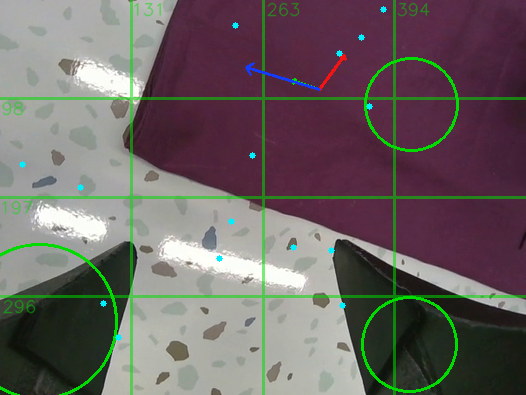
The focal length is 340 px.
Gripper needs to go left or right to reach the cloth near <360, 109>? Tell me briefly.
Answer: Easy: right.
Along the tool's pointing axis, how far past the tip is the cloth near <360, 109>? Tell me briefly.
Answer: Close to 6.8in.
